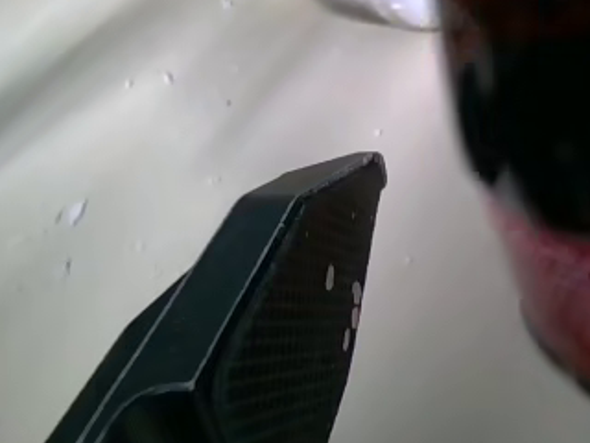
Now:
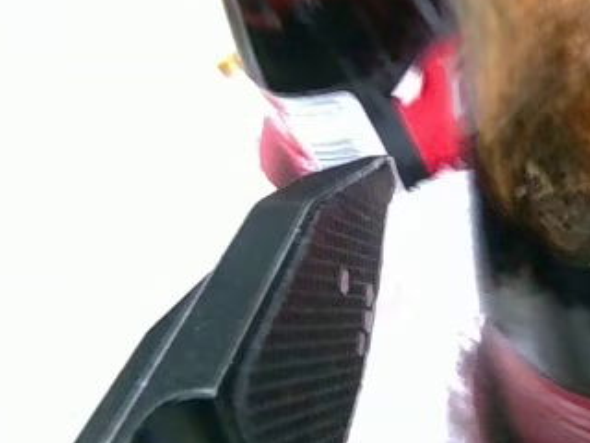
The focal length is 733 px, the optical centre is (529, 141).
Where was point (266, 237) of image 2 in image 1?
on the gripper
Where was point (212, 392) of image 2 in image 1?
on the gripper
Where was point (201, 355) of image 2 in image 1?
on the gripper
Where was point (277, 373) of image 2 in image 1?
on the gripper
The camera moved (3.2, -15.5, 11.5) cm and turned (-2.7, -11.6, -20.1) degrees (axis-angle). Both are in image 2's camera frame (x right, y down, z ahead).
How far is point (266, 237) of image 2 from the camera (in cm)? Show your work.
Match in image 1: it moves with the camera, so can't triangulate
Estimated depth ≈ 7.2 cm
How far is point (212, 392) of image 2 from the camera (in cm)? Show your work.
Match in image 1: it moves with the camera, so can't triangulate
Estimated depth ≈ 5.7 cm
